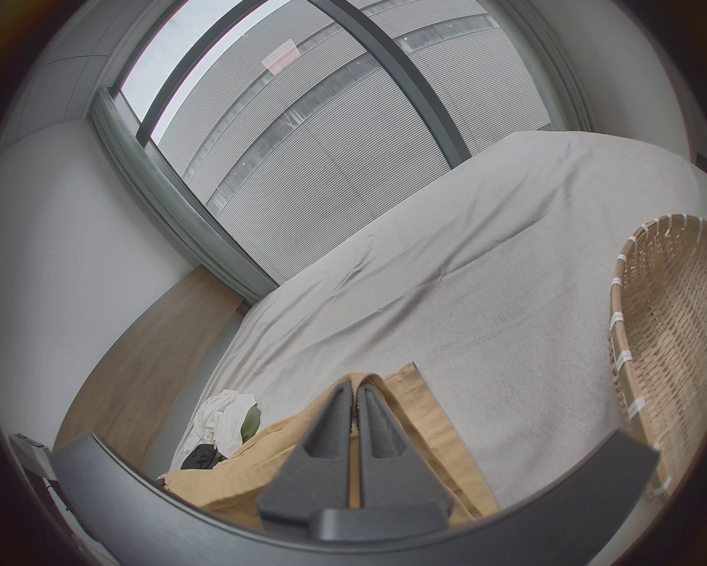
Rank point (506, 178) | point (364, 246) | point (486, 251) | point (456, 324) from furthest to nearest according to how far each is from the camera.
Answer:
1. point (364, 246)
2. point (506, 178)
3. point (486, 251)
4. point (456, 324)

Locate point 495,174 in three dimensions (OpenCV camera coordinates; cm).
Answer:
(44.5, -33.9, 45.9)

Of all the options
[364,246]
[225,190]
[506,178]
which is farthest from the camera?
[225,190]

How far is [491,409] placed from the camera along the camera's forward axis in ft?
0.454

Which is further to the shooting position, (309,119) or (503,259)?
(309,119)

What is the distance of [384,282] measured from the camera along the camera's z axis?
42.7 centimetres

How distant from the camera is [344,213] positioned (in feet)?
3.445

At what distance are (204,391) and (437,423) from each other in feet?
3.175

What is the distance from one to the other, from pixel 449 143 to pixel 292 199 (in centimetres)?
89.6

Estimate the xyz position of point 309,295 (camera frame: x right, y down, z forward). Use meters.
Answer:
(-0.156, 0.045, 0.683)

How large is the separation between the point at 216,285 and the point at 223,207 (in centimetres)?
51.7

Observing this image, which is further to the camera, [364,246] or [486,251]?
[364,246]

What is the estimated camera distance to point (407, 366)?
240 mm

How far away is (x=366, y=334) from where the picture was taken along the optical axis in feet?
1.106

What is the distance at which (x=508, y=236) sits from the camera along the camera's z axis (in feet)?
0.900

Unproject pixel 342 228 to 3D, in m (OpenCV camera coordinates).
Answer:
(-0.062, -0.318, 1.088)

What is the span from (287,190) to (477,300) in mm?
1093

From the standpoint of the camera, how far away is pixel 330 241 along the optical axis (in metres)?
1.127

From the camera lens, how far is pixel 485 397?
151 mm

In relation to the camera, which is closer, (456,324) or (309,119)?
(456,324)

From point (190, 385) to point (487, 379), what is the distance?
3.898ft

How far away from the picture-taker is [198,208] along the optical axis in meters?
0.981

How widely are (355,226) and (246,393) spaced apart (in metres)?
0.947
